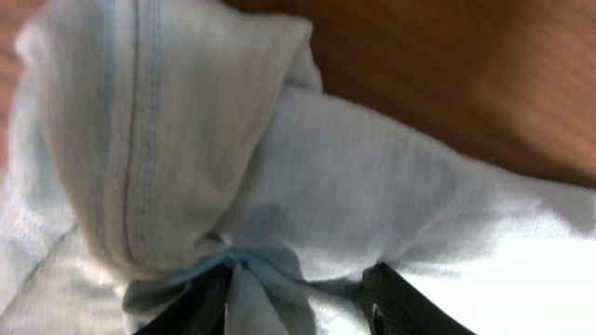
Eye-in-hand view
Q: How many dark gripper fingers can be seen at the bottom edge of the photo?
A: There are two dark gripper fingers at the bottom edge.
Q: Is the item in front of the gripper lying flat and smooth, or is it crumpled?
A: It is crumpled, with folds and creases in it.
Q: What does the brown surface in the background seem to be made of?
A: Wood, or something that looks like wood.
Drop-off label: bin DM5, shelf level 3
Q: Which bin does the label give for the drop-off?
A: The label gives bin DM5.
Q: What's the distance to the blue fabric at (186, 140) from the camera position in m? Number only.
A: 0.074
